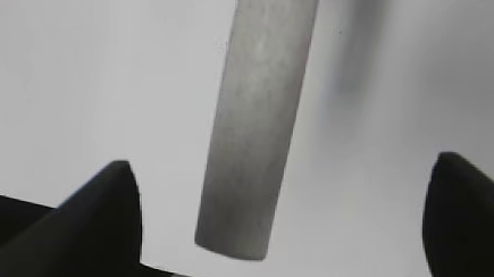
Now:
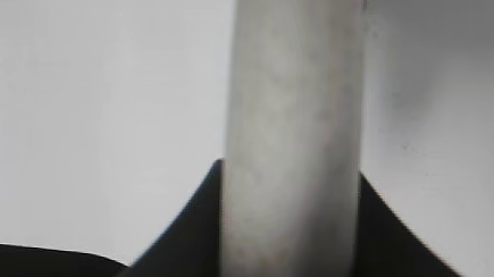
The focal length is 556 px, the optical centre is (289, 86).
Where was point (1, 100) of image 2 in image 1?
[16, 46]
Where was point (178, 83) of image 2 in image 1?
[172, 51]
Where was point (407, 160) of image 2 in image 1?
[354, 147]
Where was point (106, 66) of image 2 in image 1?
[114, 27]
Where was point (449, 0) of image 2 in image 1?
[400, 10]
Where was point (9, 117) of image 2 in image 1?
[19, 63]
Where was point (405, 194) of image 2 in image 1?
[349, 180]
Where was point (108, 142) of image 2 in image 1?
[101, 98]
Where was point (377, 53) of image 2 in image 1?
[340, 47]
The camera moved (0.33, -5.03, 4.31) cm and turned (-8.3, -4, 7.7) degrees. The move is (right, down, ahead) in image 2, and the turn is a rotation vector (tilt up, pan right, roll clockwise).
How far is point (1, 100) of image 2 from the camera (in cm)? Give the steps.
In image 1: (16, 46)
Lens distortion: small
Corrected for the turn = (16, 46) rotated by (8.3, 4, -7.7) degrees = (51, 1)
Shift in y = 1 - 100 = -99 px
Pixels from centre = 1 - 86 = -85 px
Depth = (focal length · move down - pixels from centre · move ahead) / shift = (556 · (-5.03) - (-85) · 4.31) / (-99) = (-2796.68 - (-366.35)) / (-99) = -2430.33 / (-99) = 24.5 cm
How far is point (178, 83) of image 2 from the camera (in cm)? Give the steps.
In image 1: (172, 51)
Lens distortion: small
Corrected for the turn = (172, 51) rotated by (8.3, 4, -7.7) degrees = (201, -16)
Shift in y = -16 - 83 = -99 px
Pixels from centre = -16 - 86 = -102 px
Depth = (focal length · move down - pixels from centre · move ahead) / shift = (556 · (-5.03) - (-102) · 4.31) / (-99) = (-2796.68 - (-439.62)) / (-99) = -2357.06 / (-99) = 23.8 cm
